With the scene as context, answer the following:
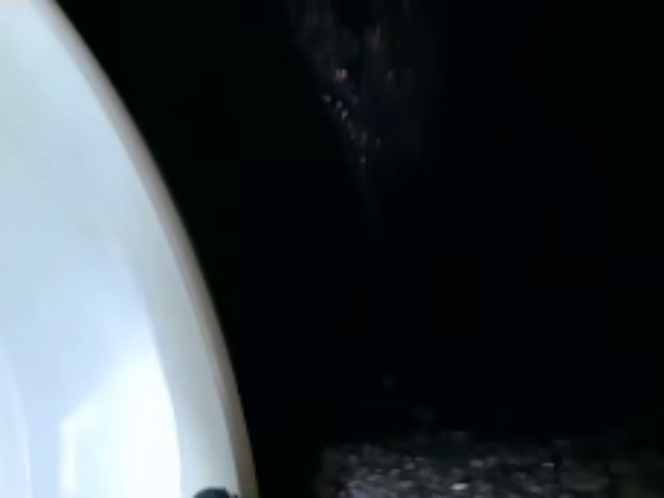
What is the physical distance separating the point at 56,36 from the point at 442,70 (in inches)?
1.67

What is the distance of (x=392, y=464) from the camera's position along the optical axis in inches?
4.28

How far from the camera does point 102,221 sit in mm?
105

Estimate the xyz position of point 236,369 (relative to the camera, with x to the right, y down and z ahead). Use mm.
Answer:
(-11, 14, 108)

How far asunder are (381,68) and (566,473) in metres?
0.048

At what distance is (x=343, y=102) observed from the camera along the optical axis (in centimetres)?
10.0

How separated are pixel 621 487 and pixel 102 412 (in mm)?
58

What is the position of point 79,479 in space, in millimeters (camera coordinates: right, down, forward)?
(-31, 28, 113)

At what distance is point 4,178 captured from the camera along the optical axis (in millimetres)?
108

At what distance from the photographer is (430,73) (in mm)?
98

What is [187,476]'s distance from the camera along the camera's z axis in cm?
10.8

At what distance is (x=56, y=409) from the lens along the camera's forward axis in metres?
0.112

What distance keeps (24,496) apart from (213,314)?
0.036m

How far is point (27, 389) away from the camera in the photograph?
11.3 cm

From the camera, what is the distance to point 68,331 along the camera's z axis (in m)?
0.110

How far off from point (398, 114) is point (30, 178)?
0.043 m

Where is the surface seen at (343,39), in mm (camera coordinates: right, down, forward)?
(1, -22, 99)
